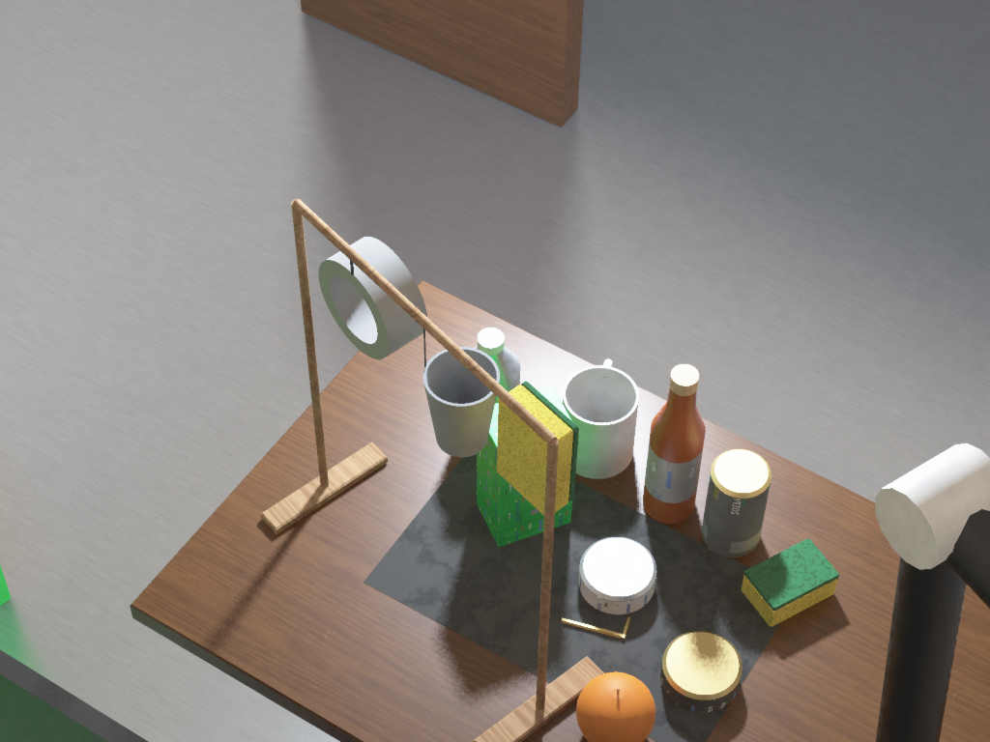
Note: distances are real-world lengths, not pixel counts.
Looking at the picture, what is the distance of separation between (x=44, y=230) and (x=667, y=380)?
46.73 inches

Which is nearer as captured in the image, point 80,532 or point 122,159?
point 80,532

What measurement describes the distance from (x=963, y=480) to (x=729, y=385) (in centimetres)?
190.4

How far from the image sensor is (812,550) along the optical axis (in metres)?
2.191

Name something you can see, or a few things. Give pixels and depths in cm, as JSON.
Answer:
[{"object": "mug", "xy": [602, 405], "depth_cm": 232.6}, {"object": "can", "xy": [617, 576], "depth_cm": 217.2}]

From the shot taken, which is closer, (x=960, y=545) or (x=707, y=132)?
(x=960, y=545)

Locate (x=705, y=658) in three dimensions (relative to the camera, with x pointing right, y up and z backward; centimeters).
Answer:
(22.3, -30.5, -210.7)

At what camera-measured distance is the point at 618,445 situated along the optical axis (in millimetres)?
2259

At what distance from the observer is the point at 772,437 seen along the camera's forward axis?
11.091 feet

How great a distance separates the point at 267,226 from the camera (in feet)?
12.090

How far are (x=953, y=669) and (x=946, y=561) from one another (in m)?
0.600

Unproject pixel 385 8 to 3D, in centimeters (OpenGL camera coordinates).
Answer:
(-21.6, 71.5, -390.9)

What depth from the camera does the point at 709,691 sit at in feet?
6.829

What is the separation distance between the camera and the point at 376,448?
2309 millimetres

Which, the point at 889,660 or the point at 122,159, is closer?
the point at 889,660

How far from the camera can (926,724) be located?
68.60 inches

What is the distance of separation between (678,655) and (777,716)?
12.3 cm

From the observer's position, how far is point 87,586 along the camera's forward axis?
10.431 feet
